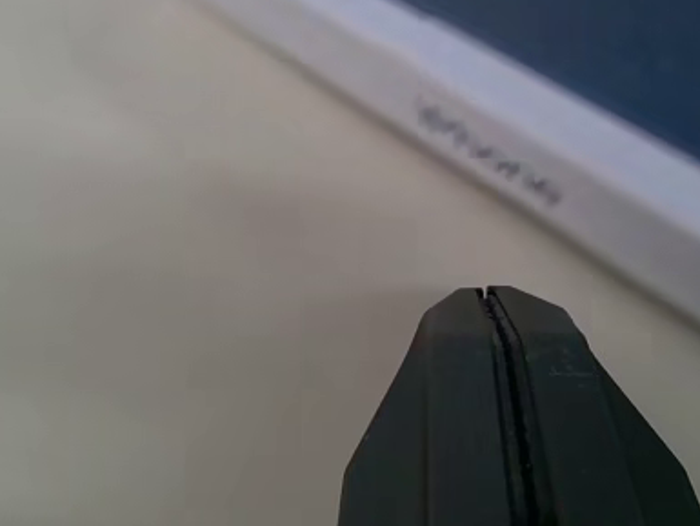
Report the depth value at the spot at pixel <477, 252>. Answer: 11 centimeters.
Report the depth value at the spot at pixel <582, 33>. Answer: 10 centimeters.
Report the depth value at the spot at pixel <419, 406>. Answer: 7 centimeters.
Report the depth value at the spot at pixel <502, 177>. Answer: 11 centimeters.
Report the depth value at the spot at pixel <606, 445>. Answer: 6 centimeters.
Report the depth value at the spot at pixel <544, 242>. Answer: 11 centimeters.
